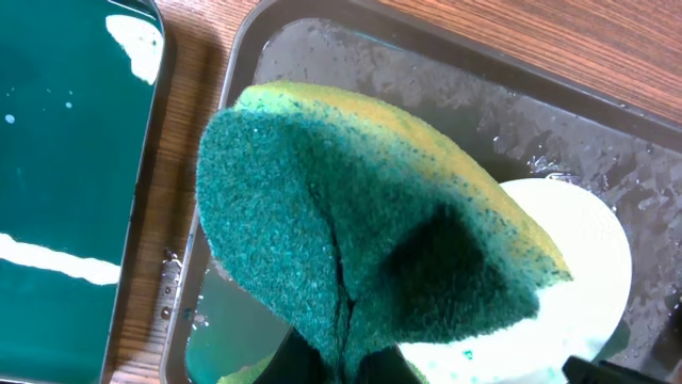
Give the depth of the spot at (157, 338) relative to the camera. 24.0 cm
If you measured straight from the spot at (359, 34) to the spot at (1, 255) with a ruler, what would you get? 25.8 cm
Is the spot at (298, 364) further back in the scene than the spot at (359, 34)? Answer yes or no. No
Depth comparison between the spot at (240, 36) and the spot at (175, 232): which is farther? The spot at (175, 232)
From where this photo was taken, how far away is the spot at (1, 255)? 21.2 cm
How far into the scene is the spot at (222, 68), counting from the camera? 20.1 cm
